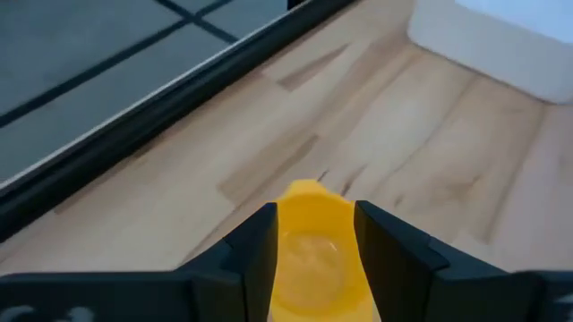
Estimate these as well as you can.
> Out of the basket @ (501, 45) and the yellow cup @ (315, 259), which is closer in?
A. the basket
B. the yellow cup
B
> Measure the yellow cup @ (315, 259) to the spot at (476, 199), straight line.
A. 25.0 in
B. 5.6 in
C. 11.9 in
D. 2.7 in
B
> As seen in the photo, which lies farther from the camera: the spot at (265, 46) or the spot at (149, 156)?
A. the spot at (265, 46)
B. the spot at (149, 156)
A
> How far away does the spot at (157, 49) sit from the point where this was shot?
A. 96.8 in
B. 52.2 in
B
